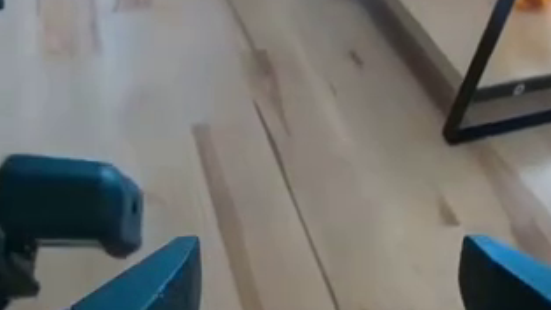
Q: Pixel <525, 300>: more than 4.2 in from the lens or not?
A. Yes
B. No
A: B
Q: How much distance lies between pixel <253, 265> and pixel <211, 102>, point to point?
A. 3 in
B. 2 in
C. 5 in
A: C
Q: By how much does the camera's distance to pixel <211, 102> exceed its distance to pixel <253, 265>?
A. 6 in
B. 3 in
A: B
